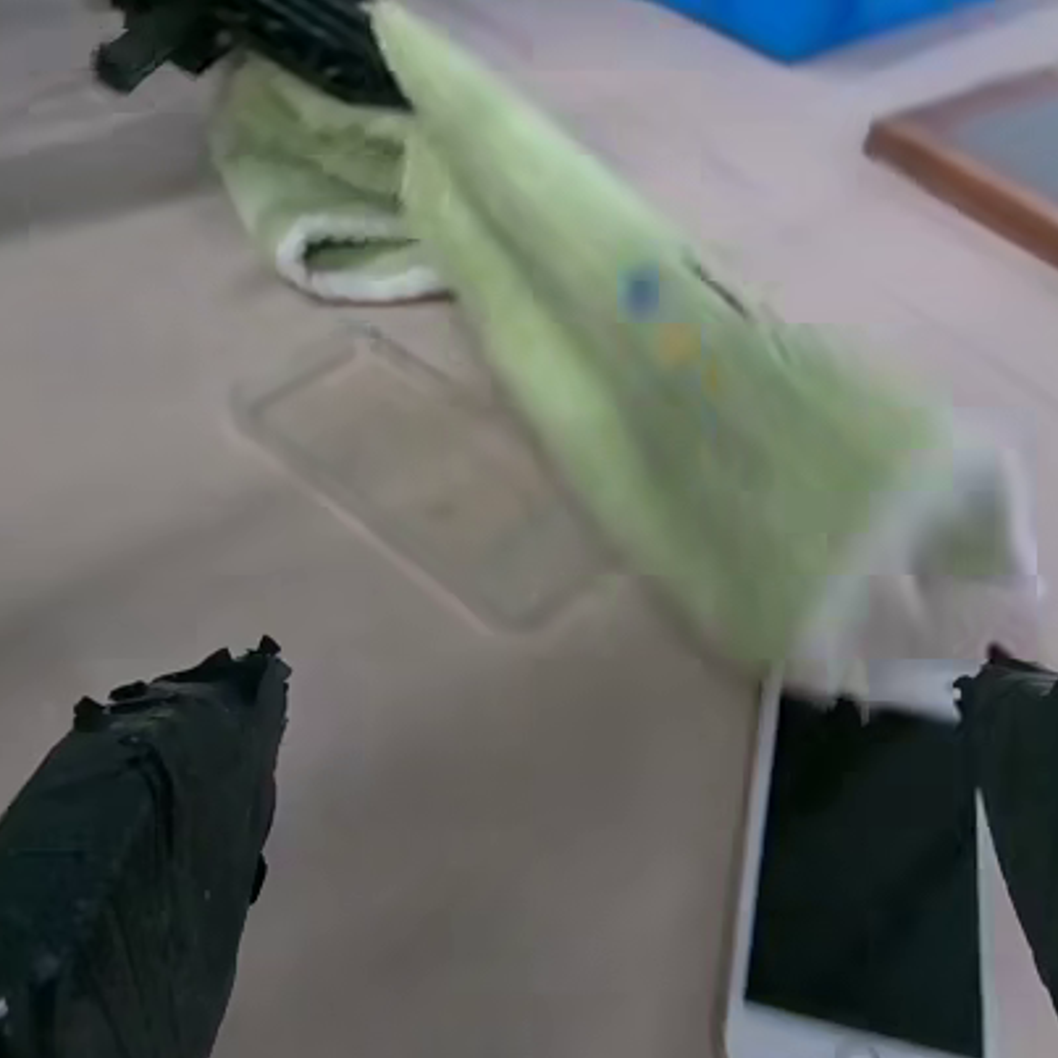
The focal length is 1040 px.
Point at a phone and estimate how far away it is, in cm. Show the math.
Position in the image: (865, 909)
Edge pixels: (734, 909), (988, 901)
Size in pixels = √((988 - 734)² + (909 - 901)²) = 254 px
Actual size ≈ 5.6 cm
Distance from the camera = focal length × actual size / size in pixels = 1040 × 5.6 / 254 = 22.9 cm
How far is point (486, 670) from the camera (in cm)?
25.7
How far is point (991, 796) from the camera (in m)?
0.097
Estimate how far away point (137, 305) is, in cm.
33.6
